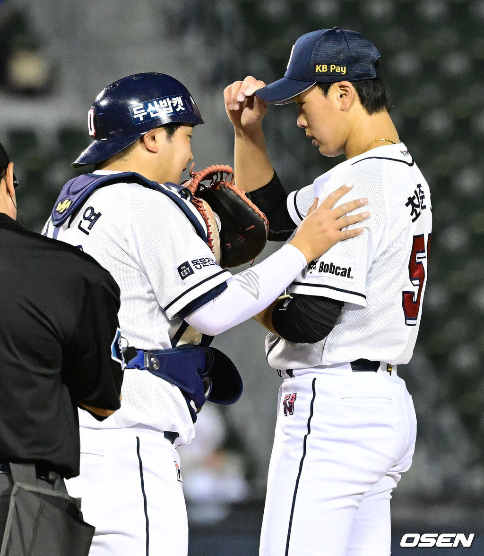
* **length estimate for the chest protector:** 2 feet
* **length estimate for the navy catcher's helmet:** 1 foot
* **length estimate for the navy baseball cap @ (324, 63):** 1 foot
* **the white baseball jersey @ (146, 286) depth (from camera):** 7 feet
